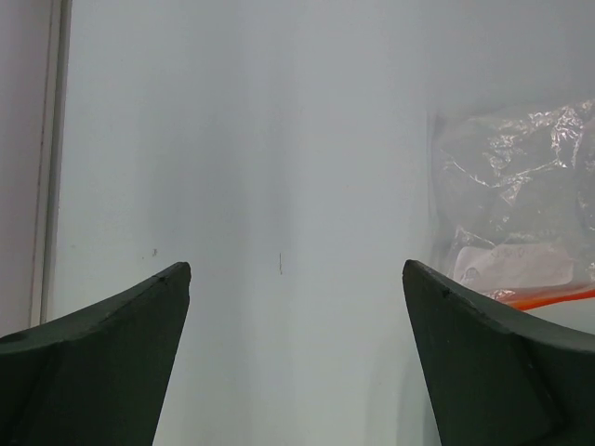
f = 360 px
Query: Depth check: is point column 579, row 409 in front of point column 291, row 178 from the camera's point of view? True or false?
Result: true
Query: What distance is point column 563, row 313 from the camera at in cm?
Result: The camera is 41.8 cm from point column 563, row 313.
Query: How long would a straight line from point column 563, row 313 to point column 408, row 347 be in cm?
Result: It comes to 18.7 cm.
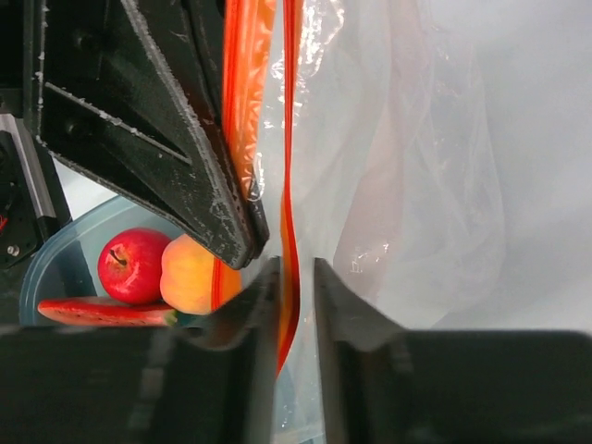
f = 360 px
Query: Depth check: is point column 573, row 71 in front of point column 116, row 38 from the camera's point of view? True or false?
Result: false
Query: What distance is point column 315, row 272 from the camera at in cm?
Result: The camera is 13.0 cm from point column 315, row 272.
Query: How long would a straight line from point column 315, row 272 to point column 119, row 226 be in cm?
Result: It comes to 31.7 cm.
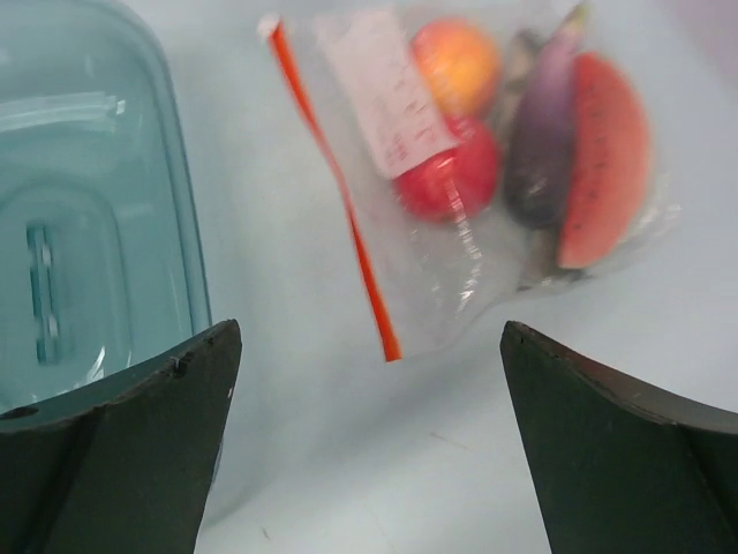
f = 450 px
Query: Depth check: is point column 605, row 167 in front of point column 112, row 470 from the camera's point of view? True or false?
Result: false
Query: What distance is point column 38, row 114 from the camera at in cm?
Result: The camera is 35.1 cm from point column 38, row 114.
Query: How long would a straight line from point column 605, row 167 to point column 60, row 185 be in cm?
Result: It comes to 40.2 cm.
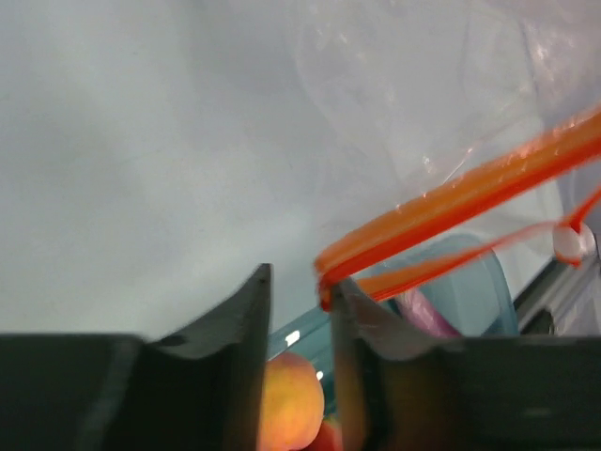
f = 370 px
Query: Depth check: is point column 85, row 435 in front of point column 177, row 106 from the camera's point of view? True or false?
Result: true
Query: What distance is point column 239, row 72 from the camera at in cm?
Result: The camera is 30.0 cm from point column 239, row 72.
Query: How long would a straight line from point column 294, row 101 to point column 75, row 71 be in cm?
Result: It comes to 16.7 cm.
